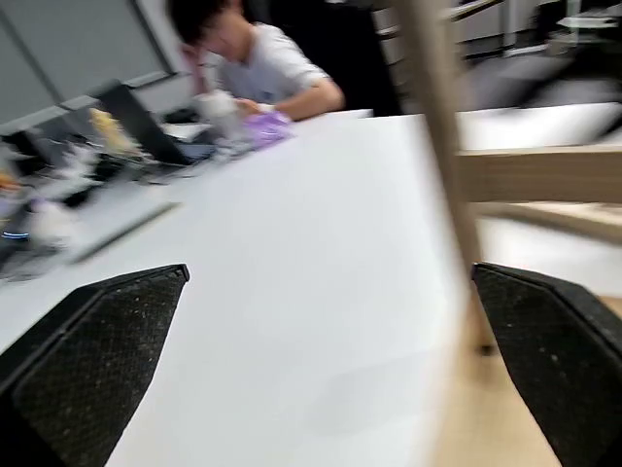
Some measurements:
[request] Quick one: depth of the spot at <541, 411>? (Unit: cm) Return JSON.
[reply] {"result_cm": 6.8}
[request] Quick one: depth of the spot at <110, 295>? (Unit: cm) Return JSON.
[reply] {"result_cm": 6.6}
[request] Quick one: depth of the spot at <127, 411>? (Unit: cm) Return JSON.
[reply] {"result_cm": 7.0}
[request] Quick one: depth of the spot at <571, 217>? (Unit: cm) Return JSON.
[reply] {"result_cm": 27.9}
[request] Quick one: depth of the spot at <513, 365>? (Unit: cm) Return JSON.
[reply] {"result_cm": 7.8}
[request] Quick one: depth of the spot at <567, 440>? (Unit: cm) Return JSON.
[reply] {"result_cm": 6.0}
